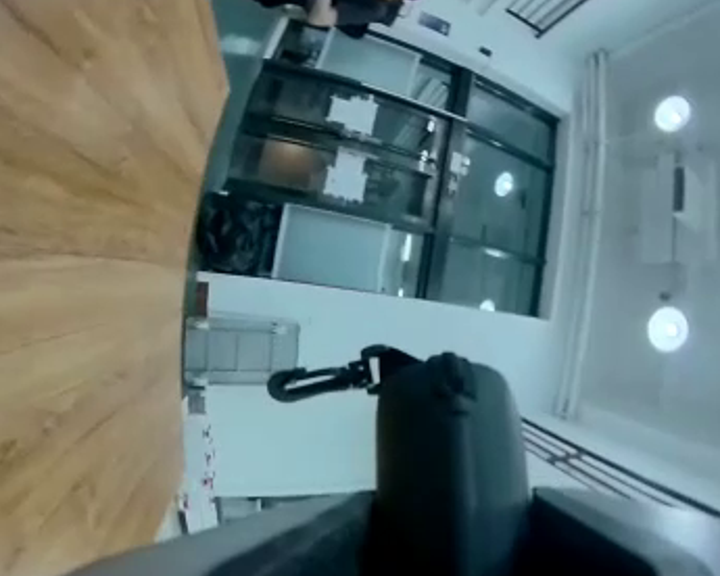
> Measure the straight-line distance from the point at 453,124 to the point at 654,401. (Unit: cm)
437
> Measure the straight-line distance from the point at 309,94 to the point at 349,405. (Unit: cm)
353
> Measure the straight-line distance from the point at 541,295 to the point at 305,266. (Unit: cm)
327
> What's the distance from my viewpoint to the point at 305,266 in cm?
354
> What depth does the camera see the point at 309,94 at in cm?
357
> Estimate the depth separation of the point at 453,124 relative to the point at 654,401. (Unit: cm)
126
> distance camera the point at 349,405
(Unit: cm)
319
> Which has the larger depth value, the point at 541,295 or the point at 714,399?
point at 541,295
